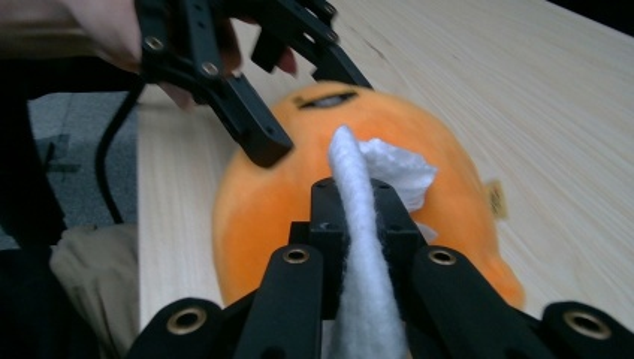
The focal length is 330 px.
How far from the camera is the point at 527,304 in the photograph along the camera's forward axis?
0.583 ft

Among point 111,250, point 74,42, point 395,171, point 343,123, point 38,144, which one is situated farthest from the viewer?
point 38,144

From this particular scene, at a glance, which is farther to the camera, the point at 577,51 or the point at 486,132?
the point at 577,51

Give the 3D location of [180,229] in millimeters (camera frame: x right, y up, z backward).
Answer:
(-87, -31, -208)

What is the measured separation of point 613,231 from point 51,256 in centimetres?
45.0

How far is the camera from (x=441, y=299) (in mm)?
56

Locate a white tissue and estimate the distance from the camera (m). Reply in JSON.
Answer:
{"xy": [359, 225], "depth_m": 0.082}

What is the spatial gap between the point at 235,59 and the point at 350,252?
0.17 m

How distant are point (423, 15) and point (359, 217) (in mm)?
471

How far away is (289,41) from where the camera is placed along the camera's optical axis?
0.19 meters

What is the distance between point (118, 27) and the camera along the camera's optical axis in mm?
177

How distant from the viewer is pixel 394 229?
7.7cm

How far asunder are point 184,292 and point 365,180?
0.14 m

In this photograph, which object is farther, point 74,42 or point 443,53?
point 443,53

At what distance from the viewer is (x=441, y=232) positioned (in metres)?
0.10

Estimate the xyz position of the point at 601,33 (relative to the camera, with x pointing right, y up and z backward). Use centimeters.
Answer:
(38.0, 19.5, -42.9)

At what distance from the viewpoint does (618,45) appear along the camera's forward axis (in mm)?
404

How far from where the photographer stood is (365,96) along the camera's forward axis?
0.14m
